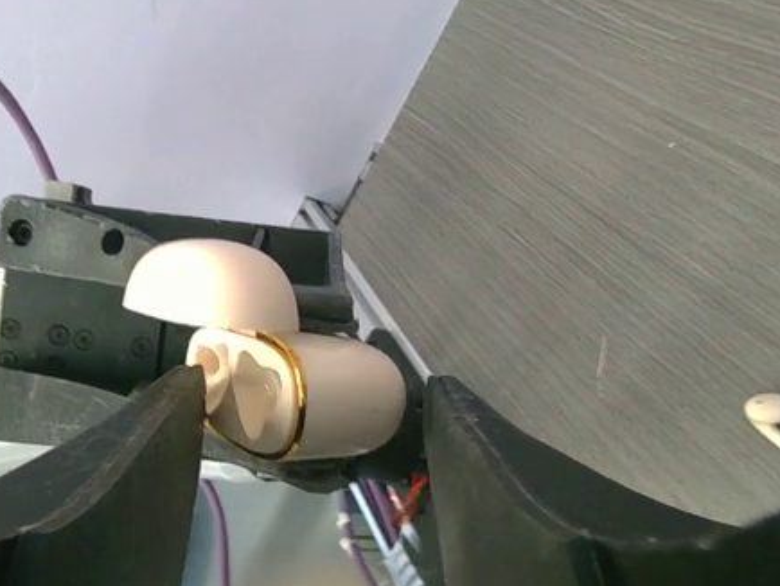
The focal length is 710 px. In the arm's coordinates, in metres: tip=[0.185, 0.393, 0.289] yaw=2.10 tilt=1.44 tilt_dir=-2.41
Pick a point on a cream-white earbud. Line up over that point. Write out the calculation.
Cream-white earbud: at (768, 410)
Going straight down, the gripper lands at: (311, 389)
Error right in the image ≈ -0.021 m (measured in the arm's xy plane; from this camera angle, the point appears right of the landing spot)
Error up in the image ≈ 0.047 m (measured in the arm's xy plane; from this camera angle, the point appears below the landing spot)
Image right, in the arm's axes = (cos(yaw), sin(yaw)) = (cos(2.10), sin(2.10)) = (-0.505, 0.863)
Image up, in the arm's axes = (-sin(yaw), cos(yaw)) = (-0.863, -0.505)
Move = error right × image right + error up × image up = -0.021 × (-0.505, 0.863) + 0.047 × (-0.863, -0.505) = (-0.030, -0.042) m
New position = tip + move = (0.185, 0.393) + (-0.030, -0.042) = (0.155, 0.351) m
Length of the move = √((-0.030)² + (-0.042)²) = 0.052 m
Lined up before moving (within 0.02 m)? 0.052 ≥ 0.02, so no
